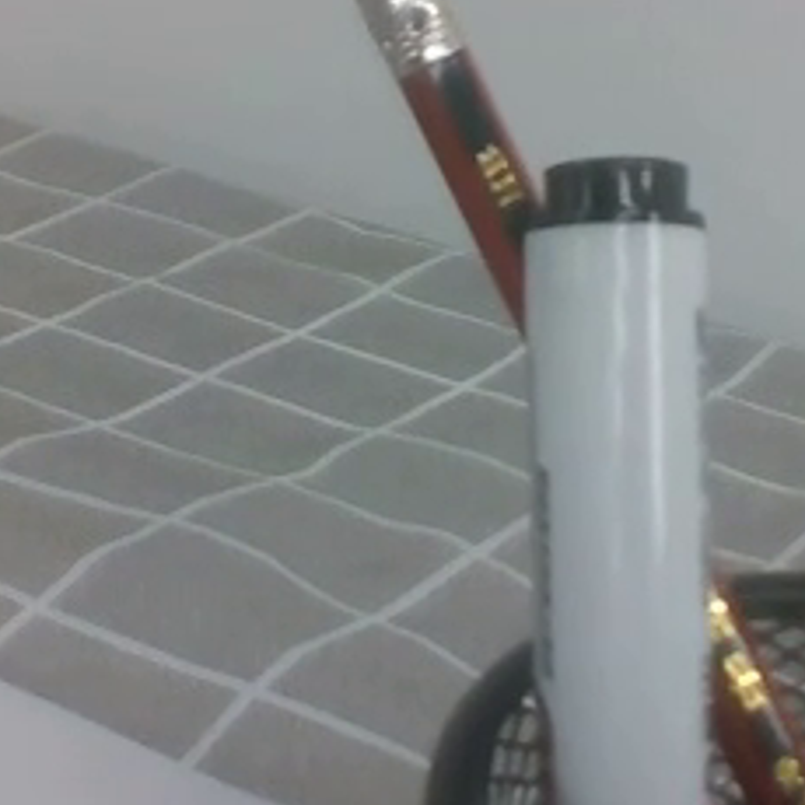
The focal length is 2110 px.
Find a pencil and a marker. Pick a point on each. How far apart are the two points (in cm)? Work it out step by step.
Pencil: at (425, 40), depth ≈ 19.0 cm
Marker: at (617, 596), depth ≈ 17.0 cm
Difference in the image plane ≈ 5.1 cm
Depth difference = 19.0 − 17.0 = 2.0 cm
Straight-line distance = √(difference in the image plane² + depth difference²) = √(5.1² + 2.0²) = 5.5 cm
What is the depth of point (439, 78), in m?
0.19
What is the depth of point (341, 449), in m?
0.46
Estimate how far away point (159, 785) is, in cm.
30.4
